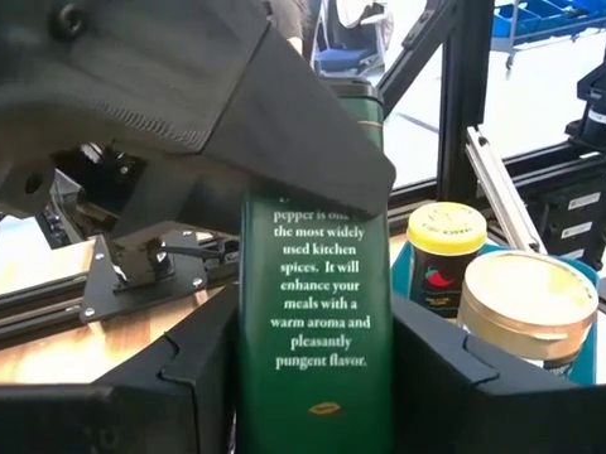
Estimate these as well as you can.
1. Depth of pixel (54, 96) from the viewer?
roughly 6.0 centimetres
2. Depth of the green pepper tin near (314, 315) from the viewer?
roughly 8.1 centimetres
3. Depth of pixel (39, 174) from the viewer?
roughly 11.0 centimetres
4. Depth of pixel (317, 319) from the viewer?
roughly 8.1 centimetres
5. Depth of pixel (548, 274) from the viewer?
roughly 22.4 centimetres
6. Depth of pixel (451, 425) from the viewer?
roughly 6.5 centimetres
